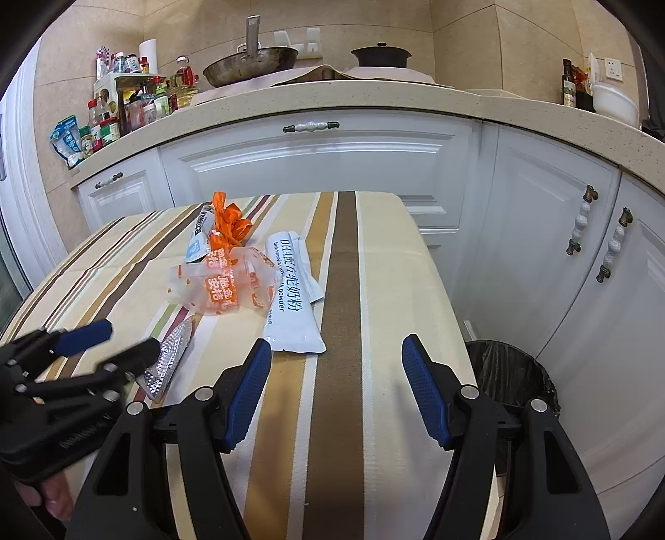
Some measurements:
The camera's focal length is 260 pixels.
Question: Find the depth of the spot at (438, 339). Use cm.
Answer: Approximately 17.2cm

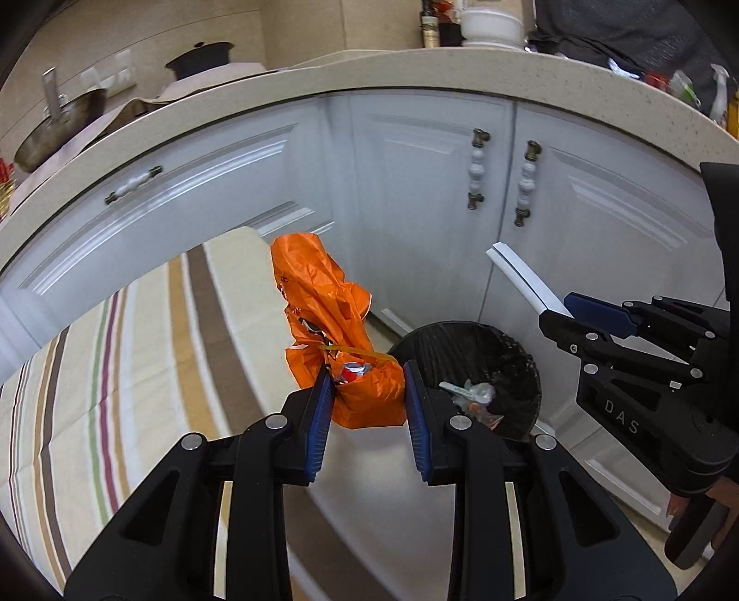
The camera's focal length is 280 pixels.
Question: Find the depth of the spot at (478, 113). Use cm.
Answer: Approximately 29.7cm

